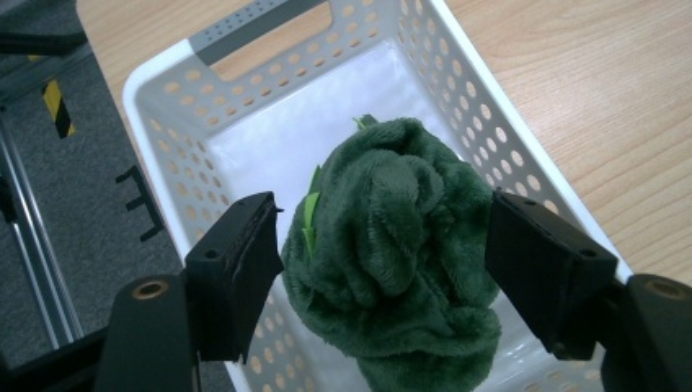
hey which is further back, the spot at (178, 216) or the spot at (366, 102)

the spot at (366, 102)

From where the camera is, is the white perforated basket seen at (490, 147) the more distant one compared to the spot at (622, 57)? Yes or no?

no

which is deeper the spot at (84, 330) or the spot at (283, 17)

the spot at (84, 330)

